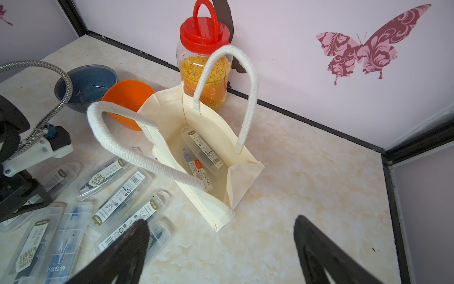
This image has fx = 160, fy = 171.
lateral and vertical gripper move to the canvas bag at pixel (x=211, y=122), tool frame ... 0.02 meters to the left / 0.04 meters down.
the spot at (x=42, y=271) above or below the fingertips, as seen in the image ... Below.
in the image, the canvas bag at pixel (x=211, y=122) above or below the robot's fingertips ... Above.
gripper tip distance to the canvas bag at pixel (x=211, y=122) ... 0.25 meters.
